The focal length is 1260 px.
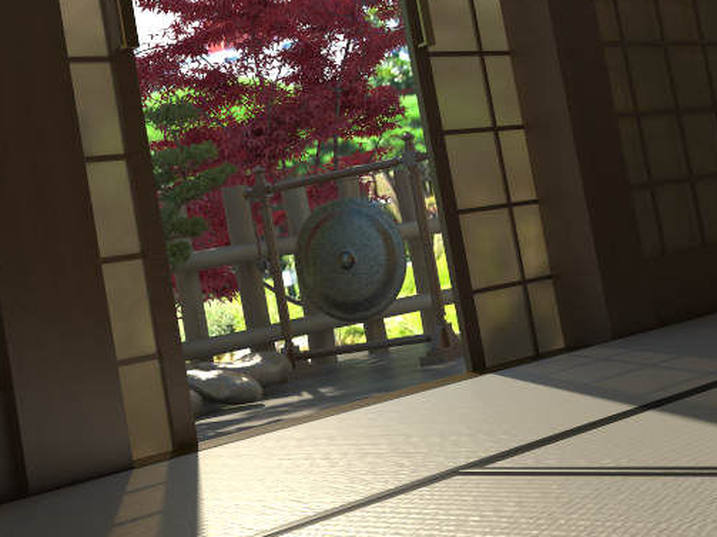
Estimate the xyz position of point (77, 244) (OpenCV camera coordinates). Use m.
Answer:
(-0.62, -0.05, 2.76)

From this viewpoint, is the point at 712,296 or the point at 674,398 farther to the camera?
the point at 712,296

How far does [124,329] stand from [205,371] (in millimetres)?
2133

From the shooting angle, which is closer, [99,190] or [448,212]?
[99,190]

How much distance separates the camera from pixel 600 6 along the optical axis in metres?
4.38

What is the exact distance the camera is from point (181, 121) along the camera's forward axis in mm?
5359

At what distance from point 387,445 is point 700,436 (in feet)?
2.22

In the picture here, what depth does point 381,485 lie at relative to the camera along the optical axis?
79.5 inches

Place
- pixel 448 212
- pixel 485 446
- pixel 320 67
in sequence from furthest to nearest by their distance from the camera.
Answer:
pixel 320 67 > pixel 448 212 > pixel 485 446

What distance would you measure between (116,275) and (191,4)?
16.3 ft

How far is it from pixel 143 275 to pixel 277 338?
3.47 metres

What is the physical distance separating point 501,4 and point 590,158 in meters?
0.59

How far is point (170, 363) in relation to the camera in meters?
3.12

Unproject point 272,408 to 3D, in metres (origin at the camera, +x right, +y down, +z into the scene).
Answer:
(-0.33, 0.53, 4.84)

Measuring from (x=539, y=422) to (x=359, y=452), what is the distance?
1.13 ft

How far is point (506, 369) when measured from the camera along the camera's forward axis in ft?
11.8

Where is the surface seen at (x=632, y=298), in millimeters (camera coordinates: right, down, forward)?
(873, 93, 4118)

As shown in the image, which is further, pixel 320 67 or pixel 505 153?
pixel 320 67

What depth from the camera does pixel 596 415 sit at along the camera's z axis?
2396 millimetres

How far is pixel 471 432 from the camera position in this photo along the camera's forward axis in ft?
8.03

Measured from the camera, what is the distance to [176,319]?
315 cm

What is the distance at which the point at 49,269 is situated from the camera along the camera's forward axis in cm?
271

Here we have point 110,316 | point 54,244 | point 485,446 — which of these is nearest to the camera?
point 485,446
